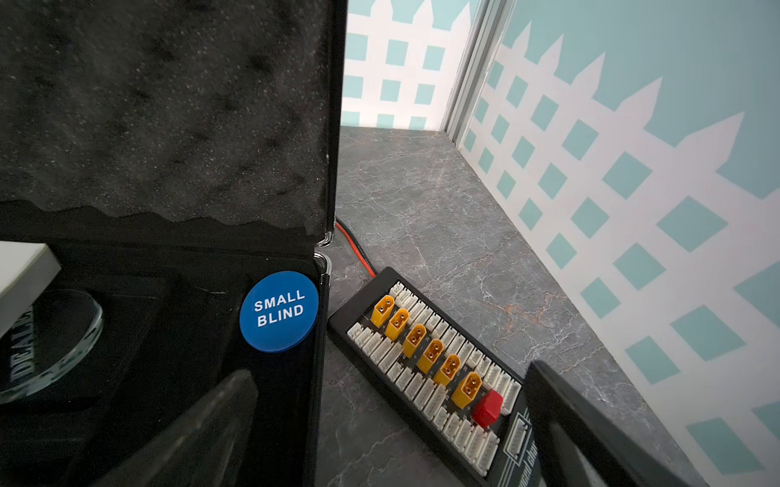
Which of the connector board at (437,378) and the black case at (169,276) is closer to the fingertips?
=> connector board
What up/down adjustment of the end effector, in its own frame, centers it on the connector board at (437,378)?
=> down 8.2 cm
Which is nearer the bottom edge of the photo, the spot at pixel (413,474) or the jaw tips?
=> the spot at pixel (413,474)
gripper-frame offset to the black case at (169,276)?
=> left 15.4 cm, down 2.3 cm and forward 9.8 cm
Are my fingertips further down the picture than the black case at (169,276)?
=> yes
